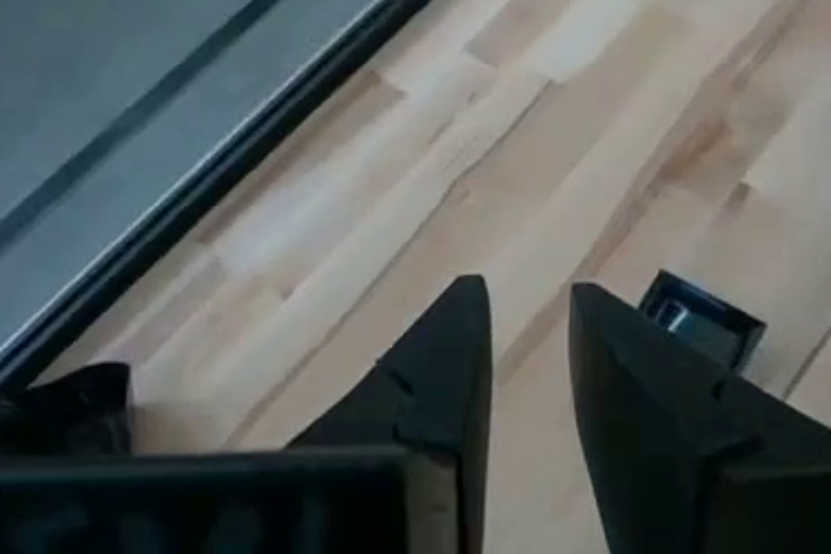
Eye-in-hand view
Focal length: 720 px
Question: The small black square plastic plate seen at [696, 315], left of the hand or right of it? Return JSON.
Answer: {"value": "right"}

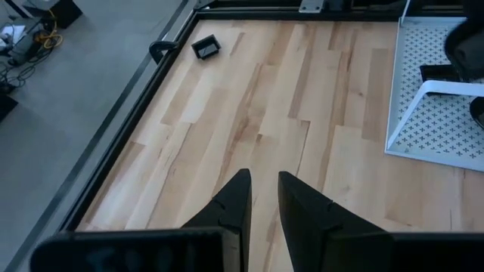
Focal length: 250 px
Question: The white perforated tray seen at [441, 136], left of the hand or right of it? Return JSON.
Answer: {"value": "right"}

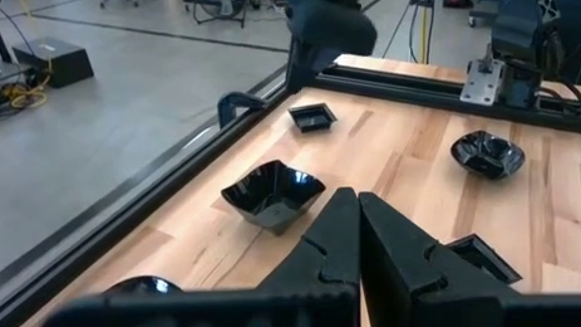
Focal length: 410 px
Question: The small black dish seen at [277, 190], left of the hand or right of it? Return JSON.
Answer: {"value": "left"}

